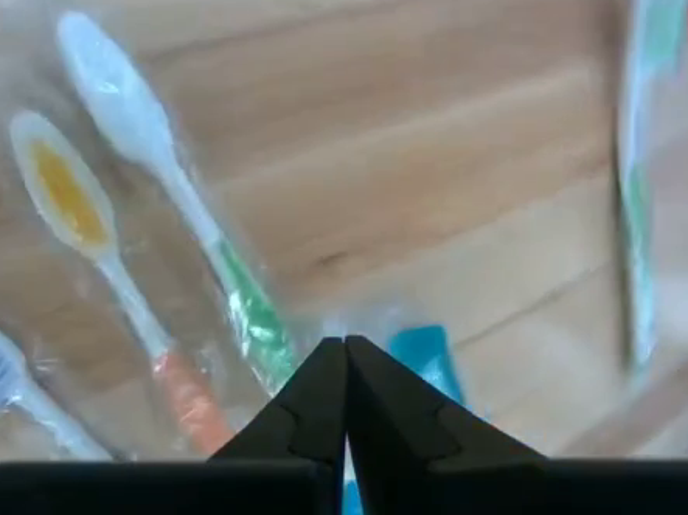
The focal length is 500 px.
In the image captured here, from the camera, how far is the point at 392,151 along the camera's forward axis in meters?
0.157

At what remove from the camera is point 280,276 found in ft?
0.484

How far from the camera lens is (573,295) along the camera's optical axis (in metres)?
0.227

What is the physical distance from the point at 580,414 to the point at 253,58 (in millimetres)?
231

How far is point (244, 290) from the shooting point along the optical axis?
0.142 metres

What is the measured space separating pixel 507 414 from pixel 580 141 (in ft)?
0.387

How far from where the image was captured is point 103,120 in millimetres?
112

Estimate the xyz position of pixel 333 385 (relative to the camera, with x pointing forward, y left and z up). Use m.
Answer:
(0.080, 0.002, -0.020)

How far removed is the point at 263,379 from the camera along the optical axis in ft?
0.503

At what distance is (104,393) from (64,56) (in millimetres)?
83

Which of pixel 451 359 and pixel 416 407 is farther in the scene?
pixel 451 359

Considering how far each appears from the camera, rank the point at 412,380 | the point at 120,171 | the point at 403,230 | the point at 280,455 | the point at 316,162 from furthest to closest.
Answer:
the point at 403,230 → the point at 316,162 → the point at 120,171 → the point at 412,380 → the point at 280,455

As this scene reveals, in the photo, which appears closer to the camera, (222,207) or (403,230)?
(222,207)

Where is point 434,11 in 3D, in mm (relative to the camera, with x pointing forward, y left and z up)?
(152, -26, 73)

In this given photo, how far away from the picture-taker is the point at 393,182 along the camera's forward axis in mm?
160

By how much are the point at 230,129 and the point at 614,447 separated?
0.276 metres

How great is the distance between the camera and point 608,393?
267mm

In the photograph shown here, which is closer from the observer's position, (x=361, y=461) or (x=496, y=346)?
(x=361, y=461)

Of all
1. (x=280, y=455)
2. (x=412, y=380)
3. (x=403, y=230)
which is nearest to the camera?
(x=280, y=455)

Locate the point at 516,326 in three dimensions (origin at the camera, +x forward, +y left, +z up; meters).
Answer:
(0.212, -0.070, -0.029)

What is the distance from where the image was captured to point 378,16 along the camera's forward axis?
0.142 m

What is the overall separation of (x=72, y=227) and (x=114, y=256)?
12 millimetres

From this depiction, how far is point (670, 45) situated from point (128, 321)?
0.229m
